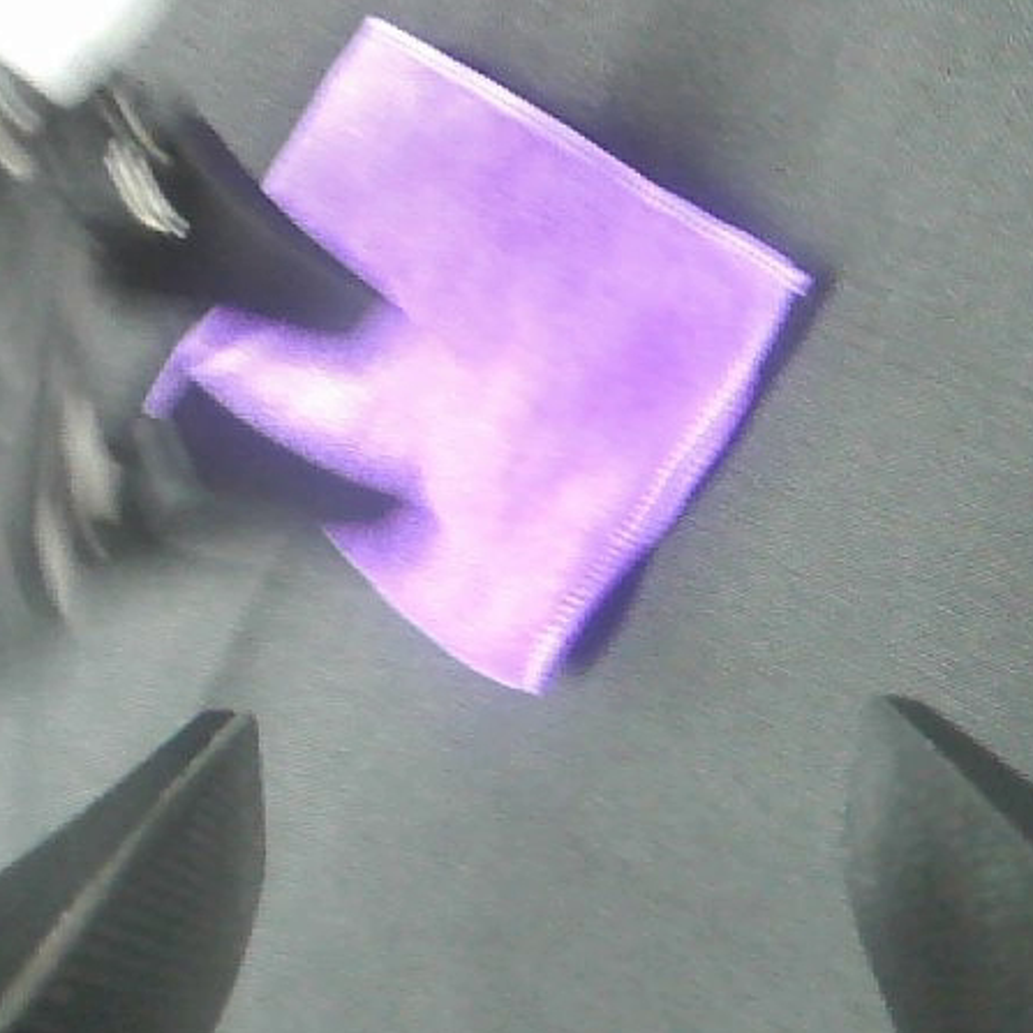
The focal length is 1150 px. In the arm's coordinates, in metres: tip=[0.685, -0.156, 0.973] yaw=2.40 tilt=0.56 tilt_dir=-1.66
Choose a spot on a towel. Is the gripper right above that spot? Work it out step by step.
Towel: pixel (504, 391)
Going straight down, the gripper lands at: (812, 651)
Gap right in the picture ~ -0.093 m
Gap up in the picture ~ 0.080 m
Picture right, in the arm's axes = (cos(yaw), sin(yaw)) = (cos(2.40), sin(2.40)) = (-0.737, 0.675)
Picture up, in the arm's axes = (-sin(yaw), cos(yaw)) = (-0.675, -0.737)
Move = gap right * picture right + gap up * picture up = -0.093 * (-0.737, 0.675) + 0.080 * (-0.675, -0.737) = (0.015, -0.122) m
New position = tip + move = (0.685, -0.156) + (0.015, -0.122) = (0.700, -0.278) m
Length of the move = sqrt(0.015**2 + (-0.122)**2) = 0.123 m
Lined up (within 0.02 m)? 0.123 >= 0.02, so no
